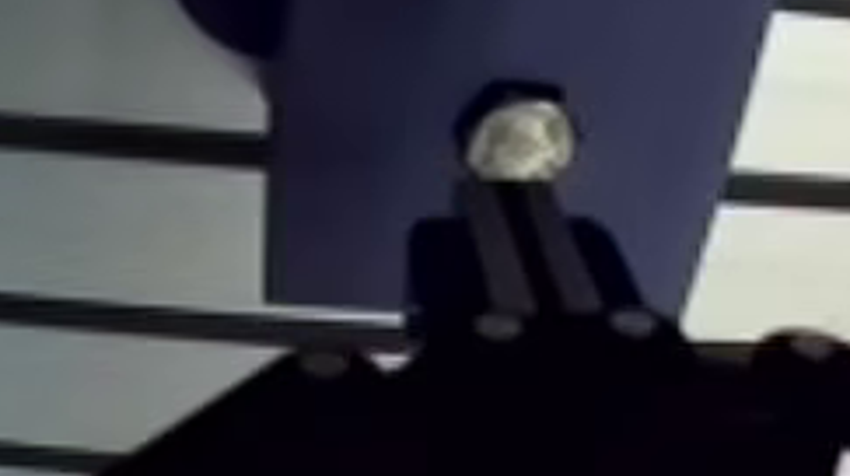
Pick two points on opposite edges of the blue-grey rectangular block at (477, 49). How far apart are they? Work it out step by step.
Real size ~ 7.4 cm
Endpoints: (284, 33), (751, 73)
Size in pixels = sqrt((751 - 284)**2 + (73 - 33)**2) = 469 px
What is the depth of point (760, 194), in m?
0.301
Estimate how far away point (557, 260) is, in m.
0.153
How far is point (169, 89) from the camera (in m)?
0.286
